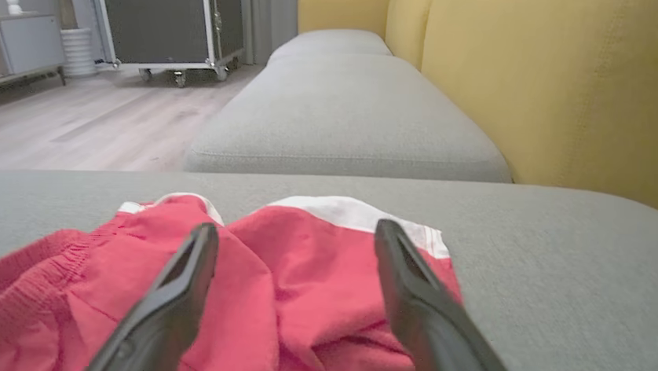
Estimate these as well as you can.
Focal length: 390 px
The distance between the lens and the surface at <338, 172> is 640mm.
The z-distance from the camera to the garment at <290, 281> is 238mm.
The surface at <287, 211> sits 271mm from the camera.
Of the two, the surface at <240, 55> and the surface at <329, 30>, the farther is the surface at <240, 55>.
